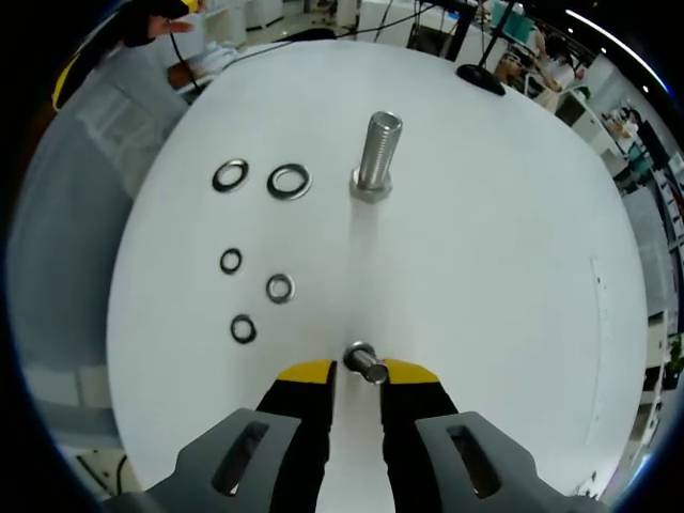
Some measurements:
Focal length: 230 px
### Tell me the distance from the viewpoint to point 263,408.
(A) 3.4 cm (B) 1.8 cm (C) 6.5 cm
(C) 6.5 cm

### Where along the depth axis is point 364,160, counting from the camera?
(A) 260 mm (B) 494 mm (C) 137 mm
(C) 137 mm

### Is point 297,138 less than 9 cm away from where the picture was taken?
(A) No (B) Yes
(A) No

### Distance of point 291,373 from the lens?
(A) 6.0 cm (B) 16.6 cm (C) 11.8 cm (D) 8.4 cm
(D) 8.4 cm

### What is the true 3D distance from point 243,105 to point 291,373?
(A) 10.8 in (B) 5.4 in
(A) 10.8 in

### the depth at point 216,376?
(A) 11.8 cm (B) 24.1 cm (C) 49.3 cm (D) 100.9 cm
(A) 11.8 cm

